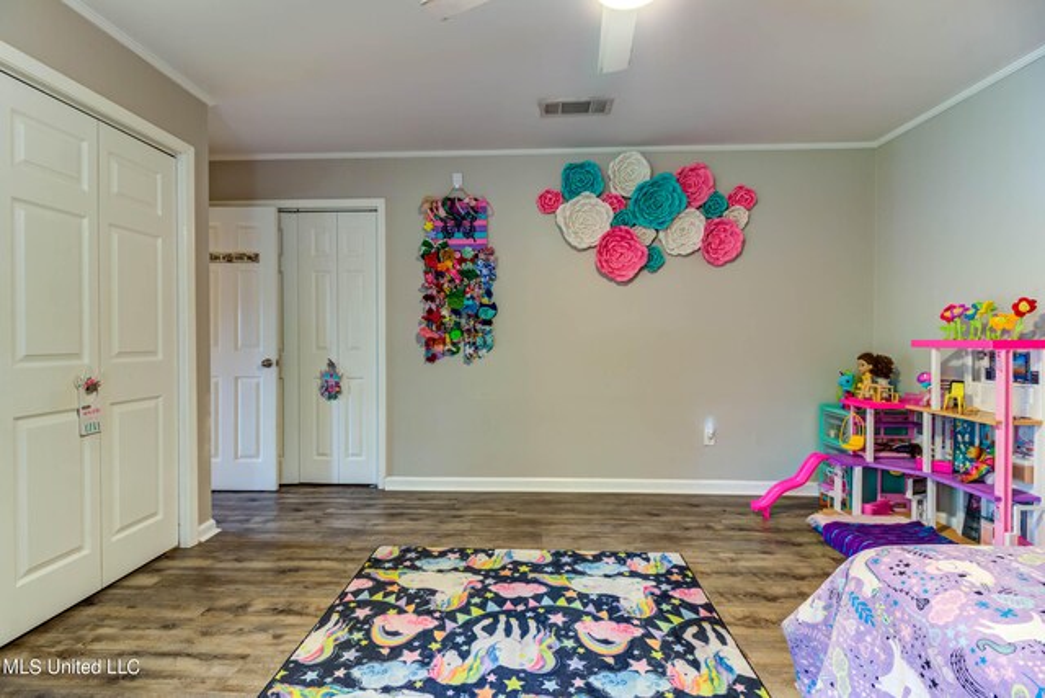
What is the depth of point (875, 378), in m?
3.033
